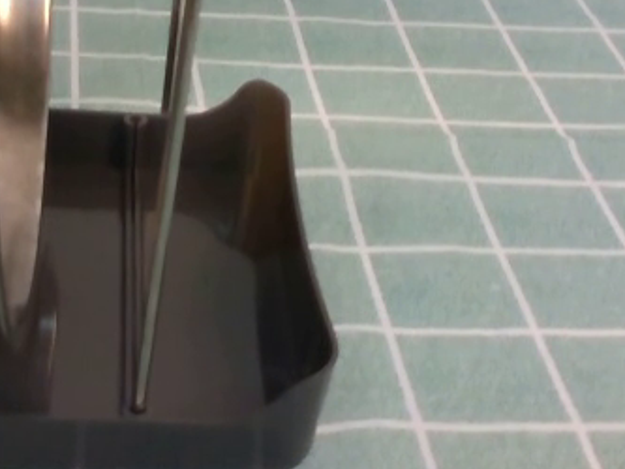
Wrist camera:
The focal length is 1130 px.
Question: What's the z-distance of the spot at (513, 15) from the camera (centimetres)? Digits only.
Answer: 59.3

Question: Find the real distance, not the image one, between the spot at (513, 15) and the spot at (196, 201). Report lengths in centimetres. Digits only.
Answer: 24.9

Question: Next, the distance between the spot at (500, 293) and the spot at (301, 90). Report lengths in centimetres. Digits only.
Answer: 14.2

